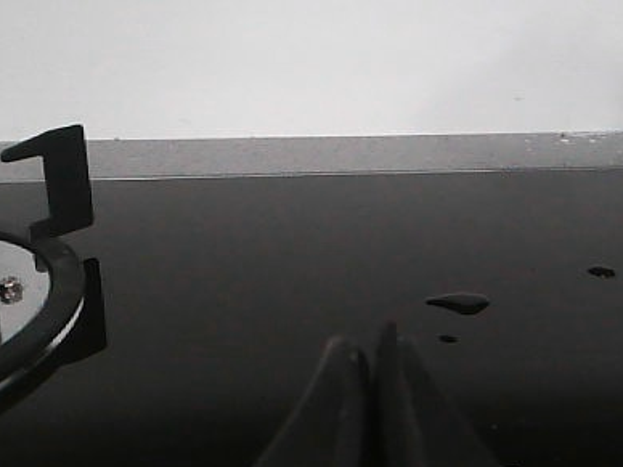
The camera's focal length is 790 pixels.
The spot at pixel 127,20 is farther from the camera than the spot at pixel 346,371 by 43.0 cm.
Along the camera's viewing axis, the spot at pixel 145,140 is 56.3 cm out.
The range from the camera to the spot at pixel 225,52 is 54.0 cm.
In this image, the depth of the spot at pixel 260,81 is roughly 54.9 cm.
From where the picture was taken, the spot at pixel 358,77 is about 55.1 cm away.
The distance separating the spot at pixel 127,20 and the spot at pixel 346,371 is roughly 47.5 cm.
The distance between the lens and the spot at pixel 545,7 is 53.5 cm.
